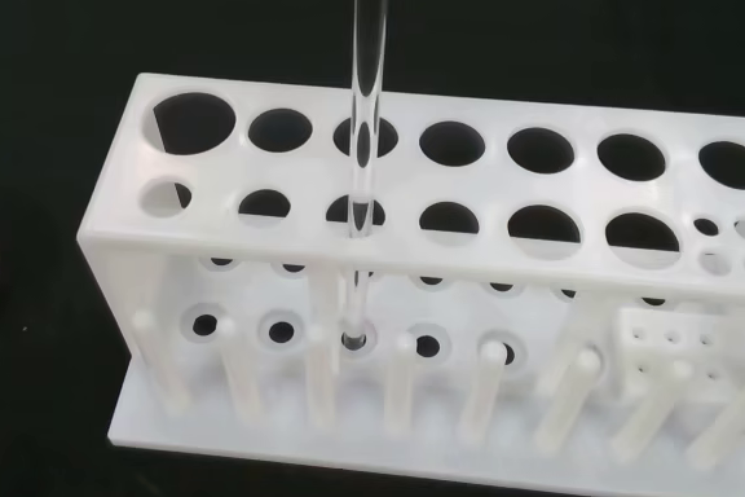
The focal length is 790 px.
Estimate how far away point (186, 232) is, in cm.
23.4
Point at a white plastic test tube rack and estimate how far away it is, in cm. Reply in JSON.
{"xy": [559, 256], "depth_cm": 23.2}
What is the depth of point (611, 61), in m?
0.41
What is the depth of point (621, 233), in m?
0.34
